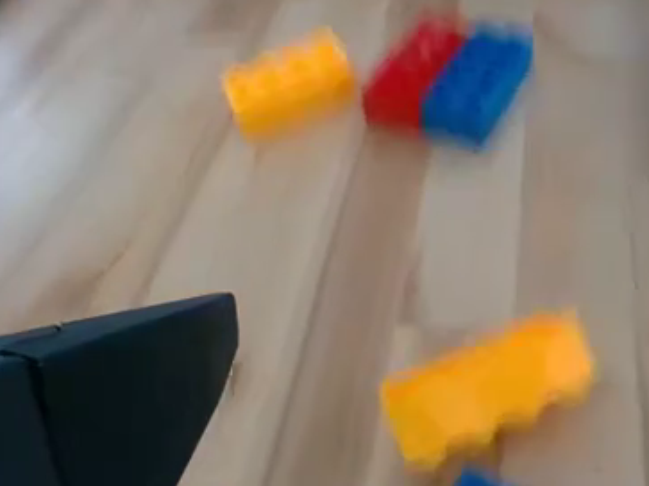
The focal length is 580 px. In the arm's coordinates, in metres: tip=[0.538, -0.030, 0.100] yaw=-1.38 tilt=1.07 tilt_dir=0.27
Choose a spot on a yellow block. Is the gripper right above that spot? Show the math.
Yellow block: pixel (488, 386)
Going straight down, the gripper lands at: (467, 461)
Error right in the image ≈ 0.008 m
Error up in the image ≈ 0.021 m
Image right, in the arm's axes = (cos(yaw), sin(yaw)) = (cos(-1.38), sin(-1.38)) = (0.190, -0.982)
Image up, in the arm's axes = (-sin(yaw), cos(yaw)) = (0.982, 0.190)
Move = error right × image right + error up × image up = 0.008 × (0.190, -0.982) + 0.021 × (0.982, 0.190) = (0.022, -0.004) m
Goal = tip + move = (0.538, -0.030) + (0.022, -0.004) = (0.560, -0.034) m
Distance to move = √(0.022² + (-0.004)²) = 0.022 m
Lined up (within 0.02 m)? 0.022 ≥ 0.02, so no
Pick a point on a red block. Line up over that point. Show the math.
Red block: pixel (408, 68)
Going straight down, the gripper lands at: (467, 461)
Error right in the image ≈ -0.014 m
Error up in the image ≈ 0.184 m
Image right, in the arm's axes = (cos(yaw), sin(yaw)) = (cos(-1.38), sin(-1.38)) = (0.190, -0.982)
Image up, in the arm's axes = (-sin(yaw), cos(yaw)) = (0.982, 0.190)
Move = error right × image right + error up × image up = -0.014 × (0.190, -0.982) + 0.184 × (0.982, 0.190) = (0.178, 0.049) m
Goal = tip + move = (0.538, -0.030) + (0.178, 0.049) = (0.716, 0.019) m
Distance to move = √(0.178² + 0.049²) = 0.185 m
Lined up before moving (within 0.02 m)? 0.185 ≥ 0.02, so no
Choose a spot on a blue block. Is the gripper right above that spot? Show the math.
Blue block: pixel (478, 83)
Going straight down, the gripper lands at: (467, 461)
Error right in the image ≈ 0.018 m
Error up in the image ≈ 0.168 m
Image right, in the arm's axes = (cos(yaw), sin(yaw)) = (cos(-1.38), sin(-1.38)) = (0.190, -0.982)
Image up, in the arm's axes = (-sin(yaw), cos(yaw)) = (0.982, 0.190)
Move = error right × image right + error up × image up = 0.018 × (0.190, -0.982) + 0.168 × (0.982, 0.190) = (0.168, 0.014) m
Goal = tip + move = (0.538, -0.030) + (0.168, 0.014) = (0.706, -0.016) m
Distance to move = √(0.168² + 0.014²) = 0.169 m
Lined up (within 0.02 m)? 0.169 ≥ 0.02, so no
